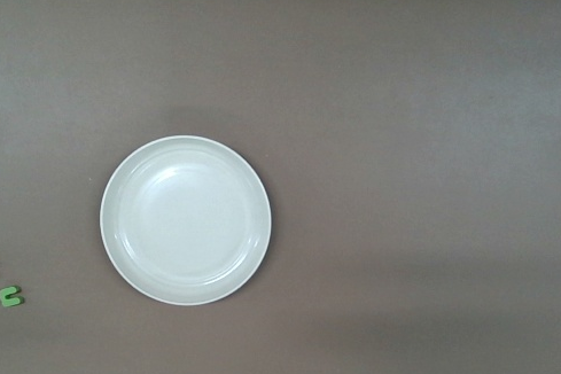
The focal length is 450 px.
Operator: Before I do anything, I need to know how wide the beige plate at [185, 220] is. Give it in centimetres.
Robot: 20.1 centimetres
